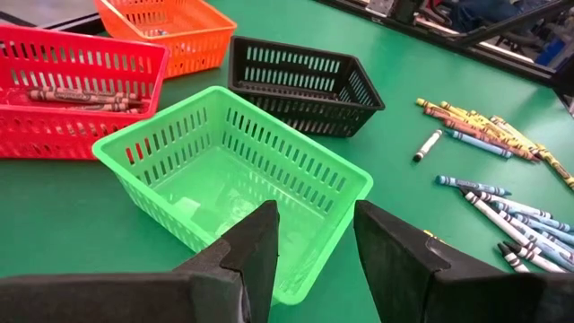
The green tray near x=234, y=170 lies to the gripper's left.
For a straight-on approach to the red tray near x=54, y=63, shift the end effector 22.4 centimetres to the left and 5.2 centimetres up.
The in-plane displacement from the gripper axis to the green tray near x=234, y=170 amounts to 6.0 centimetres to the left and 4.0 centimetres down.
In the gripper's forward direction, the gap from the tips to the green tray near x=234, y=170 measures 14.5 centimetres.
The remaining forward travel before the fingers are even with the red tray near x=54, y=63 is 17.8 centimetres.
